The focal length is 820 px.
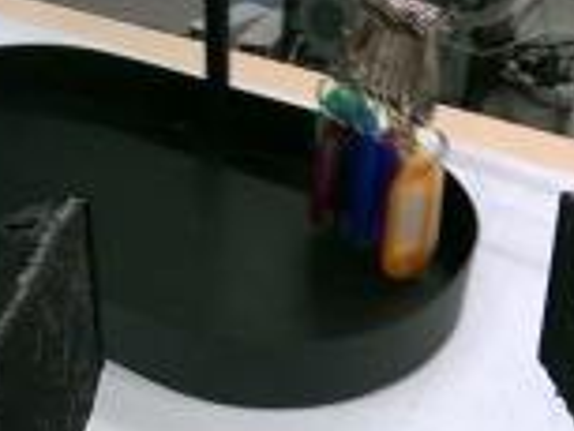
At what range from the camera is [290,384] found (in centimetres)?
25.5

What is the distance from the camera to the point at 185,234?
1.127 feet

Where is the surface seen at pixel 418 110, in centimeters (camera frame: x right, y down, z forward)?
(4.4, -3.4, 28.0)

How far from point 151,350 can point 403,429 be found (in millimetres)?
86

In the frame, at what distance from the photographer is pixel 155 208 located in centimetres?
35.9

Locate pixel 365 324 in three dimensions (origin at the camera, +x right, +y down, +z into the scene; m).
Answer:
(0.029, 0.040, 0.299)

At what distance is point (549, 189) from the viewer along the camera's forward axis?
0.39 meters

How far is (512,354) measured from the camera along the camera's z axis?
0.29 metres

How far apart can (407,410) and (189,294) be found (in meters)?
0.10

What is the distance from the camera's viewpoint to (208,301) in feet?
1.00

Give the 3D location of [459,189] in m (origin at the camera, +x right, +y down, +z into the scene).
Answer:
(0.068, -0.010, 0.326)

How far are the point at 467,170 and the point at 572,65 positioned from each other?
1725mm

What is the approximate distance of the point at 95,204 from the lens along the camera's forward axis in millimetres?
360

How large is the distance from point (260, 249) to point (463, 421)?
11.4cm

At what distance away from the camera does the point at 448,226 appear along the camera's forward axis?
1.086 ft

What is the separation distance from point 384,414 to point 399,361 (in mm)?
18

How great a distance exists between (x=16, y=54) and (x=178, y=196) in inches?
5.34

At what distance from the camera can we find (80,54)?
0.43 metres
